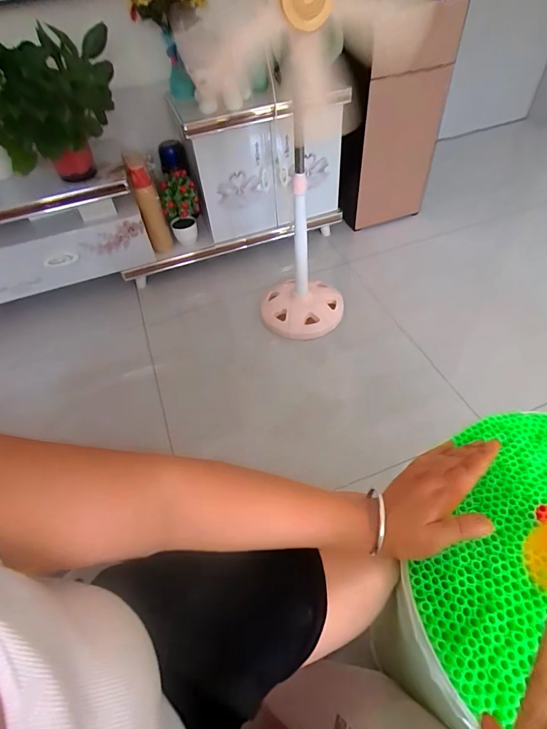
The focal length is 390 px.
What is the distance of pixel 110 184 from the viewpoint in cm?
114.5

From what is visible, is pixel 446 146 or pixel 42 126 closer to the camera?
pixel 42 126

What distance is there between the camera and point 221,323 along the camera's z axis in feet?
5.246

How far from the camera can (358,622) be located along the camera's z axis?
42.5 cm

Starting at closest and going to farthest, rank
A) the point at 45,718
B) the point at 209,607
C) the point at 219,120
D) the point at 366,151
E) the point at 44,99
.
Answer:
the point at 45,718 → the point at 209,607 → the point at 44,99 → the point at 219,120 → the point at 366,151

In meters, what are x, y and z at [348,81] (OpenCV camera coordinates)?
(0.236, -0.888, 1.224)

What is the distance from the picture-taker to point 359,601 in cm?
41.1

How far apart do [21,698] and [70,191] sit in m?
1.282

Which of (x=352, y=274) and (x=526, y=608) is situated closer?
(x=526, y=608)

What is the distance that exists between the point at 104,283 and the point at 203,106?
69.5 cm

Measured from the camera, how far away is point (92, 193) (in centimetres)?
117.5

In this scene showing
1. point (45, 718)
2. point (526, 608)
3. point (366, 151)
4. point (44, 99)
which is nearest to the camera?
point (45, 718)

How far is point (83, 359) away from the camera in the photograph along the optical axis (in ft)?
5.176

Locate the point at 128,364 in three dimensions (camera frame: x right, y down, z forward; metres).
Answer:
(-0.606, -0.001, 1.631)

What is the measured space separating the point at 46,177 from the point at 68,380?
76.3 cm

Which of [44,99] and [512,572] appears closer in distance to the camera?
[512,572]

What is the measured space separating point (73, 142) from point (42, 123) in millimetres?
135

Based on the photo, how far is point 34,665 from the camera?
0.220 metres

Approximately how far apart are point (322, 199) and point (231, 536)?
142.7 centimetres

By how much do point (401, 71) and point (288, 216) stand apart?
1.772 ft

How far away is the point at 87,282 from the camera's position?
1.429 meters

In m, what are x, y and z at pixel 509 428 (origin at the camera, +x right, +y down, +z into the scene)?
(0.286, 0.077, 0.473)

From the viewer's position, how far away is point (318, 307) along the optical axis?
4.288ft
